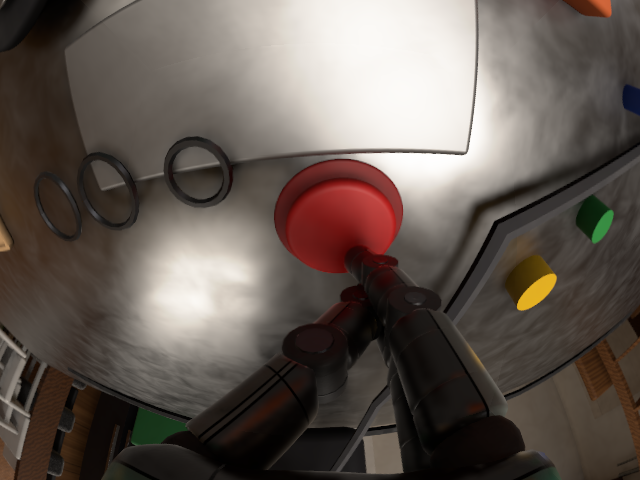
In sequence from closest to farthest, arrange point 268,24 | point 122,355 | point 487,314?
1. point 268,24
2. point 487,314
3. point 122,355

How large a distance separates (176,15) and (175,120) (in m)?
0.052

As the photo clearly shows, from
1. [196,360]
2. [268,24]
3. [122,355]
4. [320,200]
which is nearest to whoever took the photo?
[268,24]

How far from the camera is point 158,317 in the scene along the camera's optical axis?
205 millimetres

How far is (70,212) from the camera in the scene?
0.421 feet

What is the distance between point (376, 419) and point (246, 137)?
0.639 meters

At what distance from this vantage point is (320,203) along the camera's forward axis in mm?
118

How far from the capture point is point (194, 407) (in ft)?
1.451

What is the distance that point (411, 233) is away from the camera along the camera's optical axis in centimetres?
15.0

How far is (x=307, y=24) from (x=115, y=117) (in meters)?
0.105

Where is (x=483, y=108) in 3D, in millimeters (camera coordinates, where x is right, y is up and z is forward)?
(87, 70, 100)

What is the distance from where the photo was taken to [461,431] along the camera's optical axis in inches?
1.19

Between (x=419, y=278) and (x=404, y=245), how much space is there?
3.8 centimetres

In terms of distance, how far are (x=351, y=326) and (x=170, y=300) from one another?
17.9 cm

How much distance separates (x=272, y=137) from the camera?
0.105 meters

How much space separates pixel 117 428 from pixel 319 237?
341.2 cm

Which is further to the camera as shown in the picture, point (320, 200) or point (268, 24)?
point (320, 200)

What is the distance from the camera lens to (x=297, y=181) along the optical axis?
12.3 cm

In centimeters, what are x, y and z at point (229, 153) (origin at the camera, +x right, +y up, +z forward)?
(-4.3, 4.1, 10.8)

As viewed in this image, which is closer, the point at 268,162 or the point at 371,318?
the point at 371,318

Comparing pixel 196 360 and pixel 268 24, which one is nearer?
pixel 268 24

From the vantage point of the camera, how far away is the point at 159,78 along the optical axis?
82mm

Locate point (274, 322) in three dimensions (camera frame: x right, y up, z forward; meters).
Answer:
(-0.039, -0.071, 0.204)
